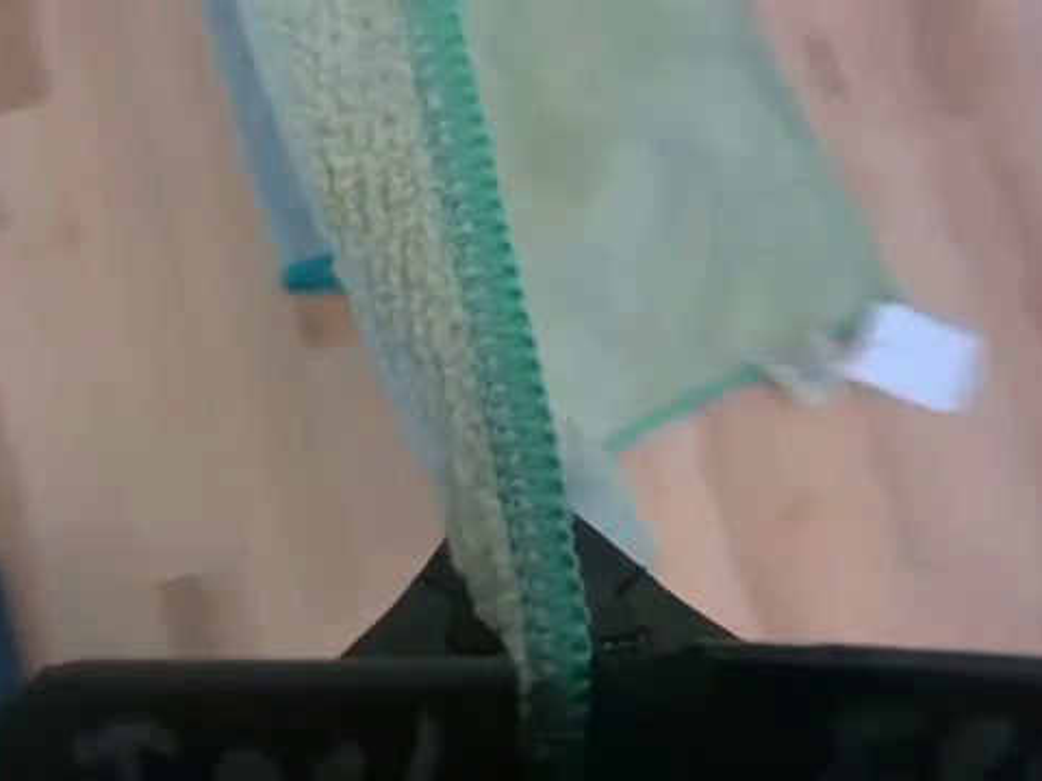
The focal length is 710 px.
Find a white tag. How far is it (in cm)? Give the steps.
Location: (912, 359)
Opposite edges: (860, 335), (972, 381)
Size in the image = √((972 - 860)² + (381 - 335)²) = 121 px
Physical size ≈ 5.1 cm
Distance = focal length × physical size / size in the image = 710 × 5.1 / 121 = 29.9 cm
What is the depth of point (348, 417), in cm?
30.4
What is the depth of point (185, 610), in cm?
29.8
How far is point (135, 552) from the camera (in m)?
0.301
